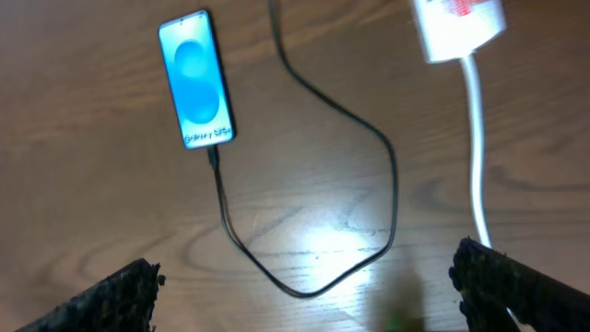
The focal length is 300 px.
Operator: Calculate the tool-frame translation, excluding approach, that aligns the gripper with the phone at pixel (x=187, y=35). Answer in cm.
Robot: It's 12.6 cm left and 6.4 cm up in the gripper's frame.
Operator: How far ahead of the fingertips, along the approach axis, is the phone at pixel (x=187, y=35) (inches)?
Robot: 12.3 in ahead.
